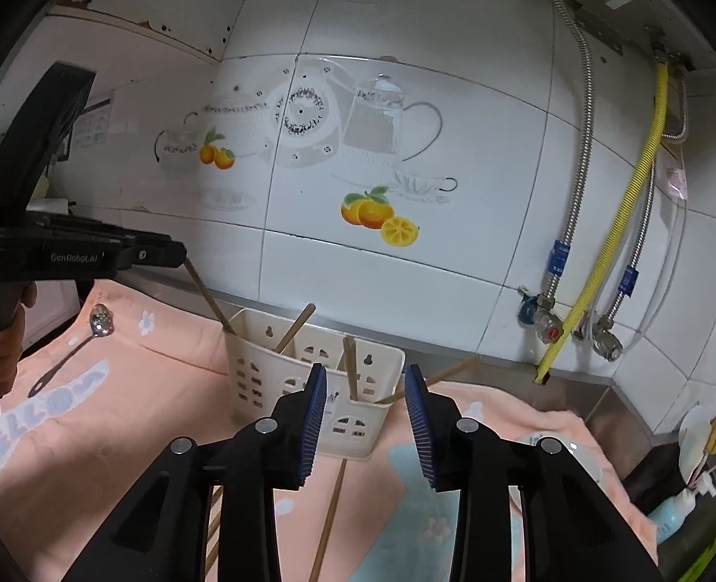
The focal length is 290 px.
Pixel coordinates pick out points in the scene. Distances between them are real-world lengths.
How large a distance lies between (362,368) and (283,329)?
0.10 metres

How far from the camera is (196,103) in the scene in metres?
0.31

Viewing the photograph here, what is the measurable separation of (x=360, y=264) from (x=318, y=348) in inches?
4.70

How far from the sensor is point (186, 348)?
1.290ft

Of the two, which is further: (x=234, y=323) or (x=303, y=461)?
(x=234, y=323)

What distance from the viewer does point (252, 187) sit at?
351 mm

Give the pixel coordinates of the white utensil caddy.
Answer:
[289, 380]

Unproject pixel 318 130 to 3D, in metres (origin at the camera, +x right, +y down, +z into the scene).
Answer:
(-0.049, -0.199, 0.315)

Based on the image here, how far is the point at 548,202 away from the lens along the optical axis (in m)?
0.30

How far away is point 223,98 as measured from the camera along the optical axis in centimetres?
30.6

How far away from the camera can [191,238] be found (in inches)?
15.37

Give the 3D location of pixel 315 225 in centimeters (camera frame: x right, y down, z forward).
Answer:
(-5.5, -8.5, 36.1)

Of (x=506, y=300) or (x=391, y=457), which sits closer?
(x=391, y=457)

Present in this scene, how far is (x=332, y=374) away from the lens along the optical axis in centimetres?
26.4

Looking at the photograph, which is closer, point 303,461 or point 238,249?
point 303,461

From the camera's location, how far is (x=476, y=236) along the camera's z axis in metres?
0.34

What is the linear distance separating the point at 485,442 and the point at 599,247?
16.08 inches

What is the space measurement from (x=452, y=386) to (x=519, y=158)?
1.069ft
